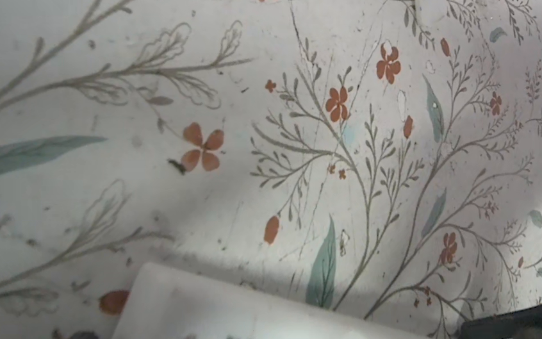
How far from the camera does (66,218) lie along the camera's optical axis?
10.8 centimetres

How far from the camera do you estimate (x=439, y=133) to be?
20.5 cm

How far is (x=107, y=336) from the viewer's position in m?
0.118

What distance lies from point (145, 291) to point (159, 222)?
17 millimetres

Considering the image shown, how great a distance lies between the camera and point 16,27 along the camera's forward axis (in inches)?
3.83

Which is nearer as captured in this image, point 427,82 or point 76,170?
point 76,170

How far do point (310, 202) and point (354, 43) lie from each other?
61 mm

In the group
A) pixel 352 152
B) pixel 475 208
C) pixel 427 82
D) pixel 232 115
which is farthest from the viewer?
pixel 475 208

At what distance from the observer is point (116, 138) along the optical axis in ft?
0.370

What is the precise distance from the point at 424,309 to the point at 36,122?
0.578 feet

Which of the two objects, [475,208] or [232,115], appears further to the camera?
[475,208]

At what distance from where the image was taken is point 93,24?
0.106 meters

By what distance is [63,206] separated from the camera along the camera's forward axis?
0.352ft

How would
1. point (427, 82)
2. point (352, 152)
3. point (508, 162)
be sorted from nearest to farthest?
1. point (352, 152)
2. point (427, 82)
3. point (508, 162)

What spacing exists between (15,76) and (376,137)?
0.125m

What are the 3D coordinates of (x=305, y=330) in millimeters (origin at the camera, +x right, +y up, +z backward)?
(11, -44, -135)

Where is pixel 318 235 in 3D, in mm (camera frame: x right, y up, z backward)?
(17, -21, -158)

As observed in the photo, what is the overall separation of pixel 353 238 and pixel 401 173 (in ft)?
0.124

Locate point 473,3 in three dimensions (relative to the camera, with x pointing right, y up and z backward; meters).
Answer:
(0.112, 0.086, -0.219)

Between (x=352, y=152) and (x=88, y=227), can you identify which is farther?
(x=352, y=152)

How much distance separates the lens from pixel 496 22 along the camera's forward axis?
0.775ft

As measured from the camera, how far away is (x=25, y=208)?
103 mm

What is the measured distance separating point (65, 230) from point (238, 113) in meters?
0.054
